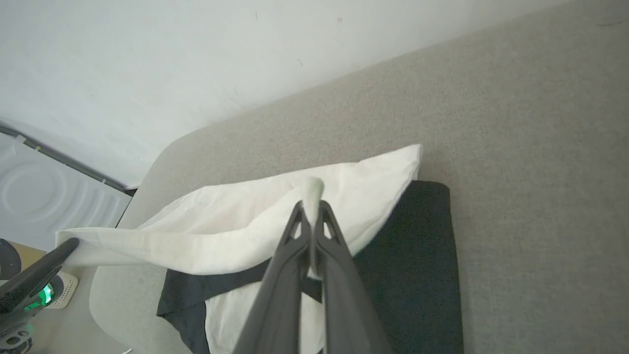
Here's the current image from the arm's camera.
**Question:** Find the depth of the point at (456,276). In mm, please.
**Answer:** 179 millimetres

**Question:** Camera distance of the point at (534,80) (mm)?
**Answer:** 235 millimetres

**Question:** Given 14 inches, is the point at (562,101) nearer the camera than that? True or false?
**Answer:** true

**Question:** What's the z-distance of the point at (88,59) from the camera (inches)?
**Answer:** 27.0 inches

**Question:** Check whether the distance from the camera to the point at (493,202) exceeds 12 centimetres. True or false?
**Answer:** true

